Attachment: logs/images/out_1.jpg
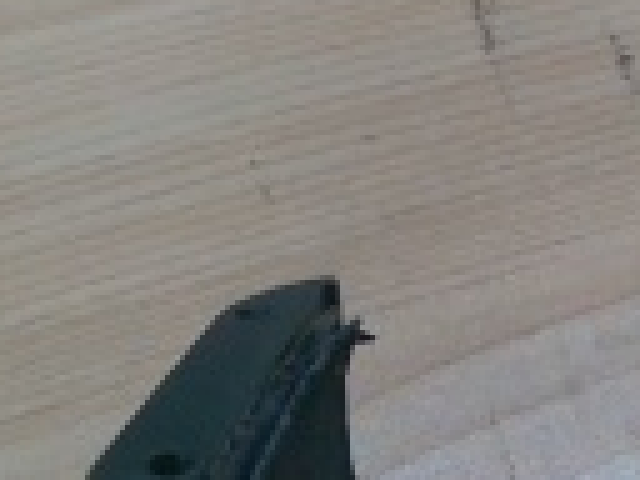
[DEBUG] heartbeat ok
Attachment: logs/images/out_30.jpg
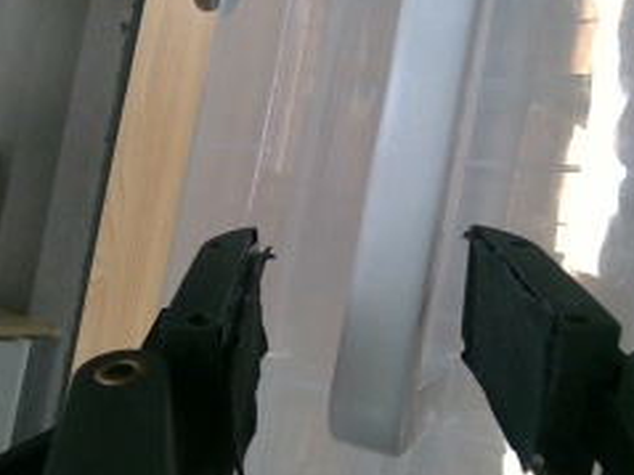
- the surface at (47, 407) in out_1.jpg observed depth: 169 mm
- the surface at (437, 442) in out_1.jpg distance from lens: 154 mm
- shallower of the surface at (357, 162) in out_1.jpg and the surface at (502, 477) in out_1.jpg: the surface at (502, 477) in out_1.jpg
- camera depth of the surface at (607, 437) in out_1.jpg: 149 mm
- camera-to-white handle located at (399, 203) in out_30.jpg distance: 93 mm
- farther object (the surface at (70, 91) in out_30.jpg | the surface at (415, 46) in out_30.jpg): the surface at (70, 91) in out_30.jpg
